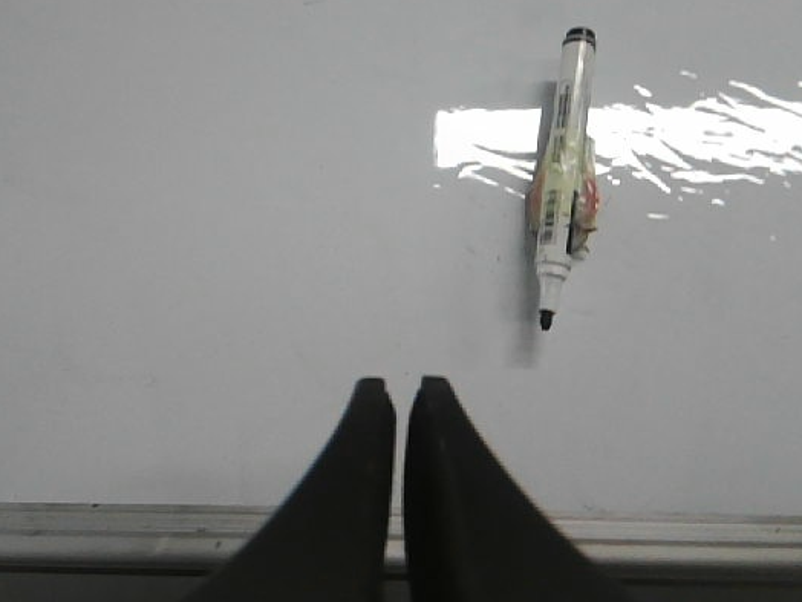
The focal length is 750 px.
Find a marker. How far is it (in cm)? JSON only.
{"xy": [562, 187], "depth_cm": 31.2}
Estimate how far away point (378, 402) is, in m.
0.102
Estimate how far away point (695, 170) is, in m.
0.347
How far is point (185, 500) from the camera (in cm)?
29.2
